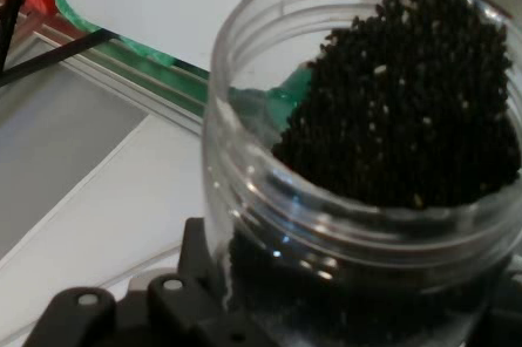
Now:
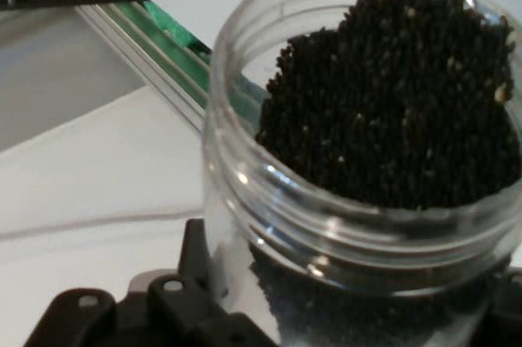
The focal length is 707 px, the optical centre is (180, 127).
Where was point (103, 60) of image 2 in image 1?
[101, 103]
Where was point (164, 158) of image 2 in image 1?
[188, 180]
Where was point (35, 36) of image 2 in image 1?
[30, 102]
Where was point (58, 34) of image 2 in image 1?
[50, 93]
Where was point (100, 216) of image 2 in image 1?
[144, 257]
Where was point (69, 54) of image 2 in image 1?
[67, 108]
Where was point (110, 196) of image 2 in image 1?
[148, 234]
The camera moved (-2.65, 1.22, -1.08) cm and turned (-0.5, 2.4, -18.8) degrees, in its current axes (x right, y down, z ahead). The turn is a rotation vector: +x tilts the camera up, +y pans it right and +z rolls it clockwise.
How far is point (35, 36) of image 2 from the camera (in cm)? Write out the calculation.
Same point in image 1: (30, 102)
Lens distortion: small
Without the rotation = (30, 102) rotated by (0.5, -2.4, 18.8) degrees = (16, 43)
Disparity in x = 16 - 35 = -19 px
Pixels from centre = 16 - 180 = -164 px
Depth = (focal length * move right - pixels from centre * move ahead) / disparity = (707 * (-2.65) - (-164) * (-1.08)) / (-19) = (-1873.55 - 177.12) / (-19) = -2050.67 / (-19) = 107.9 cm
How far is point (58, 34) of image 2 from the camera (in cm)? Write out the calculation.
Same point in image 1: (50, 93)
Lens distortion: small
Without the rotation = (50, 93) rotated by (0.5, -2.4, 18.8) degrees = (39, 41)
Disparity in x = 39 - 58 = -19 px
Pixels from centre = 39 - 180 = -141 px
Depth = (focal length * move right - pixels from centre * move ahead) / disparity = (707 * (-2.65) - (-141) * (-1.08)) / (-19) = (-1873.55 - 152.28) / (-19) = -2025.83 / (-19) = 106.6 cm
